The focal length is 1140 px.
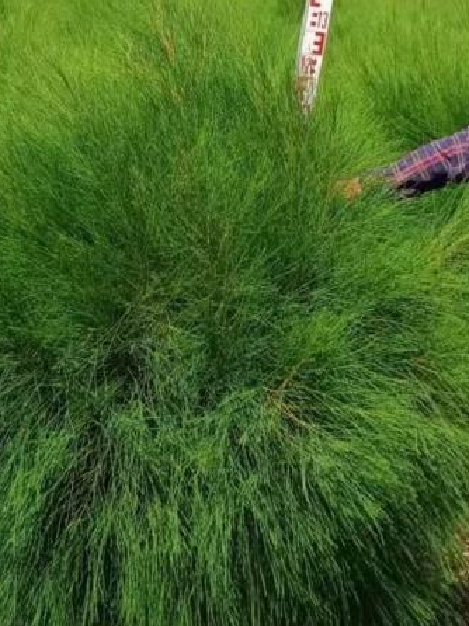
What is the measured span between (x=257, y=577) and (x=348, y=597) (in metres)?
0.28

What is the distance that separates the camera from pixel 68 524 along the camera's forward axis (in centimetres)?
202

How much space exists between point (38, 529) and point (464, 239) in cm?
104

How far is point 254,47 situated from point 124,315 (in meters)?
0.82

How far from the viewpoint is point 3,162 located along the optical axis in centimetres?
217

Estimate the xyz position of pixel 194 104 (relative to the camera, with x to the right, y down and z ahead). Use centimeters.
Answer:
(-8, -42, 225)

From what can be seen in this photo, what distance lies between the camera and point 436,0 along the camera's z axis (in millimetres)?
8760

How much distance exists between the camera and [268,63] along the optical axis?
7.94 feet

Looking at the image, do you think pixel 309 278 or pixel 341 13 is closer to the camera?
pixel 309 278

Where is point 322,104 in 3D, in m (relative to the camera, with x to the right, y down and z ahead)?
(0.19, -0.45, 2.42)

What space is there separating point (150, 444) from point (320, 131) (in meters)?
0.72

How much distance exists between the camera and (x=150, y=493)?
6.57ft

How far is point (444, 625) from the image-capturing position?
2569mm

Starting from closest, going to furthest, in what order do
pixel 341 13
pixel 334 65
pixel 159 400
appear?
pixel 159 400, pixel 334 65, pixel 341 13

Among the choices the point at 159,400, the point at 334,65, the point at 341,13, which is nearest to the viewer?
the point at 159,400

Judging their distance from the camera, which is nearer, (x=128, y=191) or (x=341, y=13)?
(x=128, y=191)

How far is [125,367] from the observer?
205cm

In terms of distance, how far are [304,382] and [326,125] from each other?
581 mm

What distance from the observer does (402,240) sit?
2.26 meters

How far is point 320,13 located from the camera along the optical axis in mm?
2500

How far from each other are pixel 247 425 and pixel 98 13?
10.4ft

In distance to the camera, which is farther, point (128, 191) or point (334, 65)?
point (334, 65)

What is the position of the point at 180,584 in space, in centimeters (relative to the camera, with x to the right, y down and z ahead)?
(-9, 46, 203)
